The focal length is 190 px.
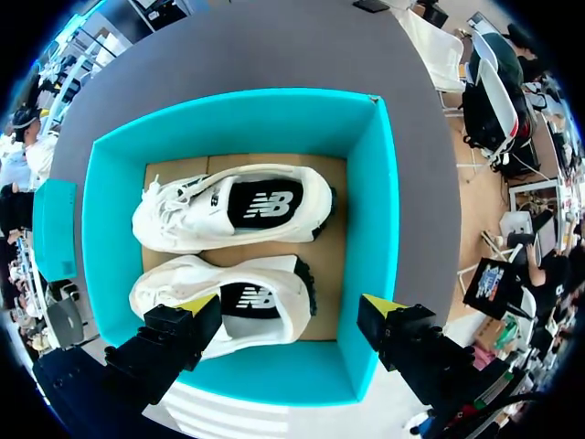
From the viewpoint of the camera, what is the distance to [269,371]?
0.599 feet

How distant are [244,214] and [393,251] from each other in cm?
16.7

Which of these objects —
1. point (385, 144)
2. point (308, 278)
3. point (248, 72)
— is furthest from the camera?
point (248, 72)

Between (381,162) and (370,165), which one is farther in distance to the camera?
(370,165)

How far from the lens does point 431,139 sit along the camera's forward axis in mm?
261

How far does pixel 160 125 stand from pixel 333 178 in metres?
0.236

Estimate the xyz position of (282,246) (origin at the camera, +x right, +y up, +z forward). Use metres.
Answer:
(-0.011, -0.031, 0.267)

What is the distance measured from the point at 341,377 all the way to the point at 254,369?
105mm

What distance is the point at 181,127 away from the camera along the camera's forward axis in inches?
6.94

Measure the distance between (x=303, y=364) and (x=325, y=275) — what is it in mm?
129

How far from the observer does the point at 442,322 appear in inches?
10.13

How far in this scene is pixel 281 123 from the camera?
7.26 inches

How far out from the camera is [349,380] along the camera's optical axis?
161 mm

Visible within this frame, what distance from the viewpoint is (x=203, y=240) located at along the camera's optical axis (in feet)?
0.587

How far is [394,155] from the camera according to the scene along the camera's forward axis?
12.8 cm

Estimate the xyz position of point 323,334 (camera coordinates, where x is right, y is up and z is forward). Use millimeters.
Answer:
(50, -169, 261)

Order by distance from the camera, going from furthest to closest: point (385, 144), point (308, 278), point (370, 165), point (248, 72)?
1. point (248, 72)
2. point (308, 278)
3. point (370, 165)
4. point (385, 144)

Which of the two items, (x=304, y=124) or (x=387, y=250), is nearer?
(x=387, y=250)

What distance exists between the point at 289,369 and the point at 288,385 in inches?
1.22

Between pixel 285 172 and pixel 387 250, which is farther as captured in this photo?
pixel 285 172

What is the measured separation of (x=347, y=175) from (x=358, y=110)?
119 mm

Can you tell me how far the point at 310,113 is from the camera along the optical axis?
0.163 metres

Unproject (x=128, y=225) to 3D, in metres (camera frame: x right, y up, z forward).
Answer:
(-0.281, -0.002, 0.248)
